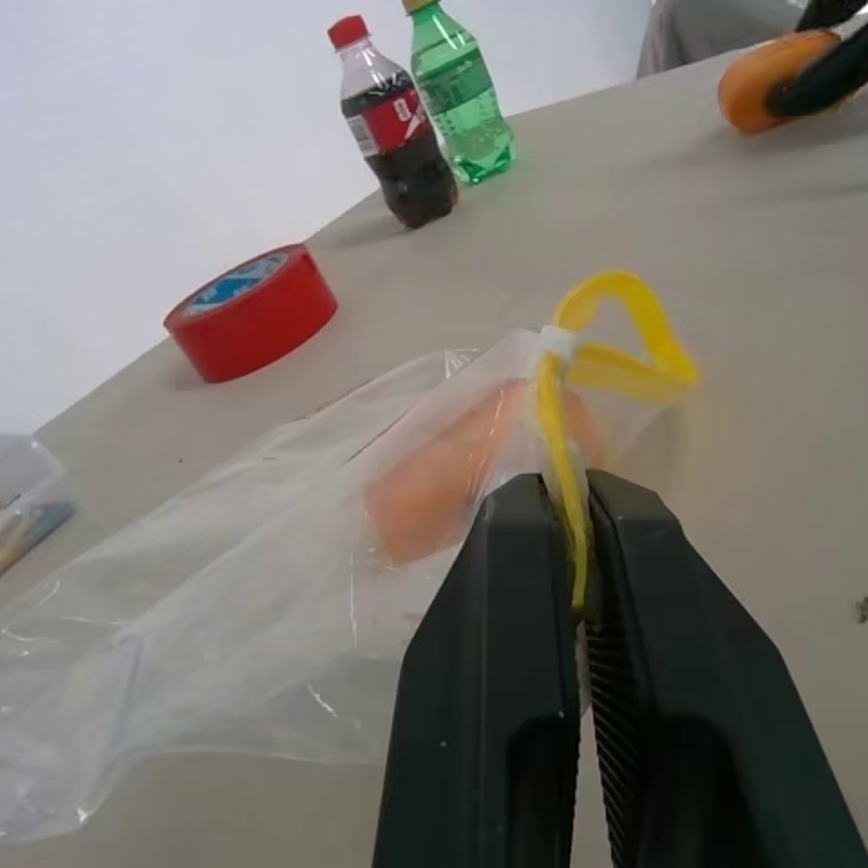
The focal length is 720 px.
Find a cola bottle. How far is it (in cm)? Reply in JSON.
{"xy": [391, 129], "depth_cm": 53.4}
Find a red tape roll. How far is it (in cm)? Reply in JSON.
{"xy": [250, 310], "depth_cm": 46.2}
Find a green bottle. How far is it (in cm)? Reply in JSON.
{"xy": [456, 93], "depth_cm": 57.2}
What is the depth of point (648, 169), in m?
0.466
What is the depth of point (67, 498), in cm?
39.5
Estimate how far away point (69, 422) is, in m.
0.553
